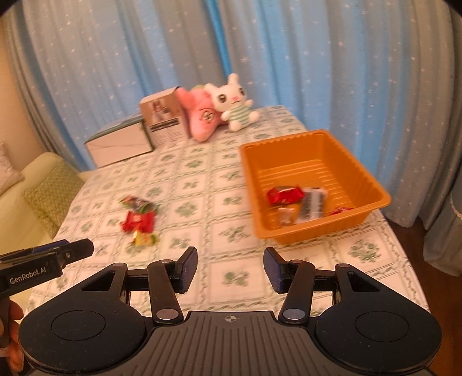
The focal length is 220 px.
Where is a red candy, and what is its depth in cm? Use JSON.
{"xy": [284, 195], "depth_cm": 37.9}
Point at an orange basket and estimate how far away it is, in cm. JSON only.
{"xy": [313, 158], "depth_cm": 47.9}
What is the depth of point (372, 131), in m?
0.833
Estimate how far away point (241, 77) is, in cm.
76.4
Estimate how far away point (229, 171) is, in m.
0.521
